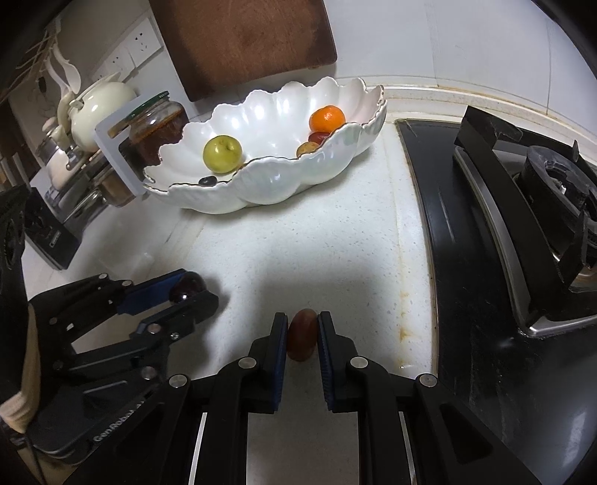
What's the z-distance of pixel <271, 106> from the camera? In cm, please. 30.7 cm
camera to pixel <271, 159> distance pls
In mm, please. 126 mm
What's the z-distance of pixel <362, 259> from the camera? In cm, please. 15.3 cm
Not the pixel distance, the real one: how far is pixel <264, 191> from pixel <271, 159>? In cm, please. 3.6 cm
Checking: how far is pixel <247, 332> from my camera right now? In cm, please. 14.2 cm
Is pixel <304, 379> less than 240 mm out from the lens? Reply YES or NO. YES
